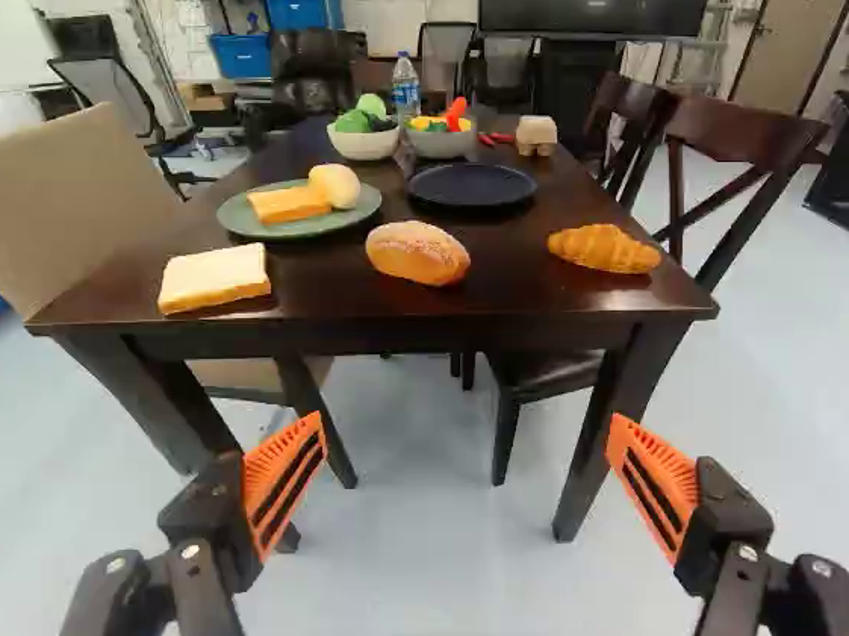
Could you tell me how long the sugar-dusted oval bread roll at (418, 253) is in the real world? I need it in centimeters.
around 12.7 centimeters
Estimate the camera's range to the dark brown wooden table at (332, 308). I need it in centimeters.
around 40.2 centimeters
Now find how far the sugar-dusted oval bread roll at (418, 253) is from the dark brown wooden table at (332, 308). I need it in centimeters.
around 11.4 centimeters
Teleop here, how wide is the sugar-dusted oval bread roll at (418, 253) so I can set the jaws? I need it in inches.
around 2.7 inches
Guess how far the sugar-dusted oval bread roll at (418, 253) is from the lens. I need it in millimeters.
around 410 millimeters
